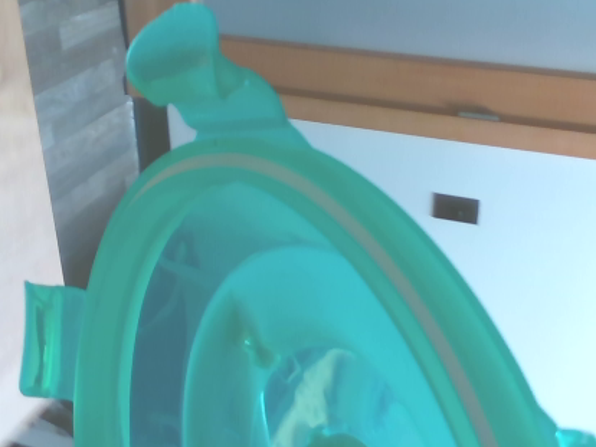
- Estimate depth: the surface at [307, 94].
- approximately 2.08 meters
- Estimate how far from the lens the surface at [442, 203] is.
- approximately 2.05 meters
- Length of the straight line joining the surface at [586, 400] and the surface at [470, 23]?
- approximately 0.96 meters
- Looking at this photo, what's the depth of the surface at [586, 400]?
- approximately 2.14 meters
- Straight-line distance, the surface at [442, 203] to the surface at [445, 158]?
- approximately 0.11 meters
- Would you say the surface at [438, 227] sits under 5 meters away from the camera?
- yes
- Distance from camera to the surface at [399, 114]: does it exceed 1 meter?
- yes
- The surface at [399, 114] to the surface at [438, 227], how far?
- approximately 0.30 meters
